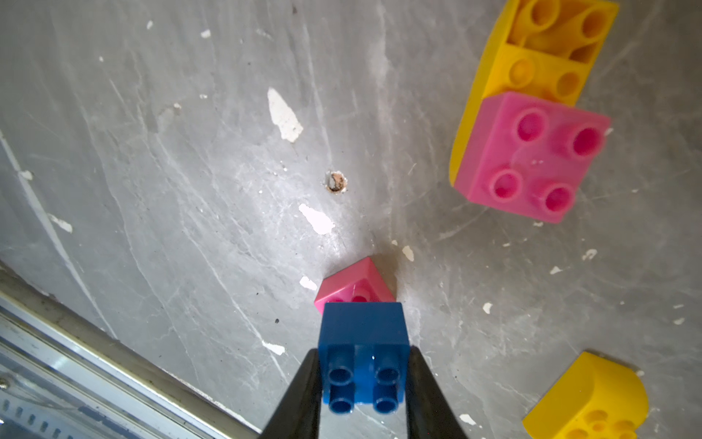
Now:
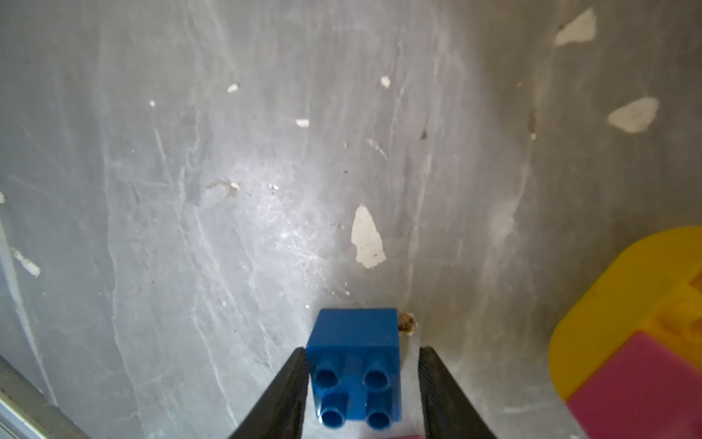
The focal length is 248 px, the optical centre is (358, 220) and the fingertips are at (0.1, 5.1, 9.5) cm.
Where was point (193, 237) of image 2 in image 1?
[163, 160]
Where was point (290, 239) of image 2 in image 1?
[229, 137]
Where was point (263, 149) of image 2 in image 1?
[186, 67]
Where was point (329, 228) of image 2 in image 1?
[254, 117]
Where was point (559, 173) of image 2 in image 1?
[408, 2]
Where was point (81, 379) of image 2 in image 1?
[126, 310]
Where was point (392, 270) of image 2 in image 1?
[311, 137]
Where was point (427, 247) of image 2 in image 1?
[330, 107]
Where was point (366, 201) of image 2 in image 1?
[272, 83]
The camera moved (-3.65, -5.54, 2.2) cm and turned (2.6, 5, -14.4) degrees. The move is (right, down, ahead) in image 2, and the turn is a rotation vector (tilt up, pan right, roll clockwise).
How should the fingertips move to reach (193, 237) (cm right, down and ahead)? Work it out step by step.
Match in image 1: (163, 160)
Lens distortion: small
Corrected for the turn = (163, 160) rotated by (-2.6, -5, 14.4) degrees = (151, 116)
Disparity in y = 116 − 237 = -121 px
Pixels from centre = 116 − 220 = -104 px
Depth = (focal length × move down − pixels from centre × move ahead) / disparity = (248 × (-5.54) − (-104) × 2.2) / (-121) = (-1373.92 − (-228.8)) / (-121) = -1145.12 / (-121) = 9.5 cm
Right of the camera = (x − centre x) × depth / focal length = (193 − 358) × 9.5 / 248 = -6.3 cm
Down from the camera = (y − centre y) × depth / focal length = (237 − 220) × 9.5 / 248 = 0.7 cm
Offset = (right, down, depth) − fingertips = (-6.3, 0.7, 9.5) − (0.1, 5.1, 9.5) = (-6.4, -4.4, 0.0) cm
Between the fingers? no
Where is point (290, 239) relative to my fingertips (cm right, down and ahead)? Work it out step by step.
Match in image 1: (229, 137)
Lens distortion: small
Corrected for the turn = (229, 137) rotated by (-2.6, -5, 14.4) degrees = (228, 113)
Disparity in y = 113 − 239 = -126 px
Pixels from centre = 113 − 220 = -107 px
Depth = (focal length × move down − pixels from centre × move ahead) / disparity = (248 × (-5.54) − (-107) × 2.2) / (-126) = (-1373.92 − (-235.4)) / (-126) = -1138.52 / (-126) = 9.0 cm
Right of the camera = (x − centre x) × depth / focal length = (290 − 358) × 9.0 / 248 = -2.5 cm
Down from the camera = (y − centre y) × depth / focal length = (239 − 220) × 9.0 / 248 = 0.7 cm
Offset = (right, down, depth) − fingertips = (-2.5, 0.7, 9.0) − (0.1, 5.1, 9.5) = (-2.6, -4.4, -0.5) cm
Between the fingers? no
